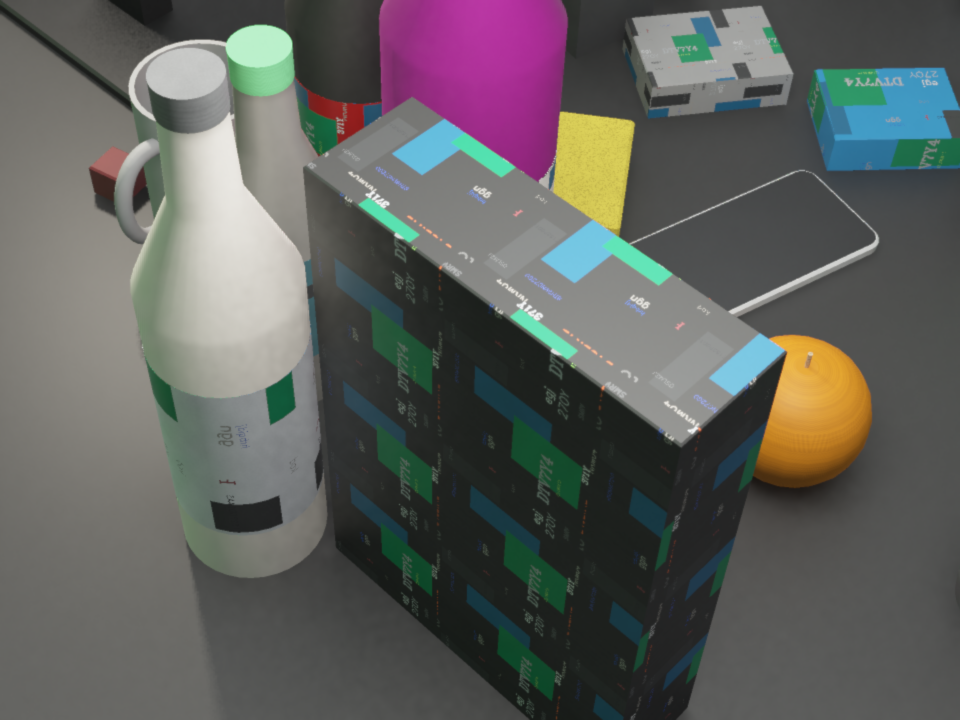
Operator: Under 55 cm from the camera, the box at (706, 62)? True or false?
Robot: false
Operator: Which sits in front relative to the camera, the phone at (763, 242) or the surface at (749, 375)?
Robot: Depth-wise, of the phone at (763, 242) and the surface at (749, 375), the nearer is the surface at (749, 375).
Operator: Compare the depth of the surface at (454, 343) and the surface at (45, 242). Which is farther?
Robot: Between the surface at (45, 242) and the surface at (454, 343), the one that lies farther from the camera is the surface at (45, 242).
Operator: What distance is the surface at (578, 135) from the camera at in cm?
Robot: The surface at (578, 135) sits 97.0 cm from the camera.
Operator: What's the camera's distance to the surface at (468, 523) in cm?
Robot: The camera depth at the surface at (468, 523) is 66.5 cm.
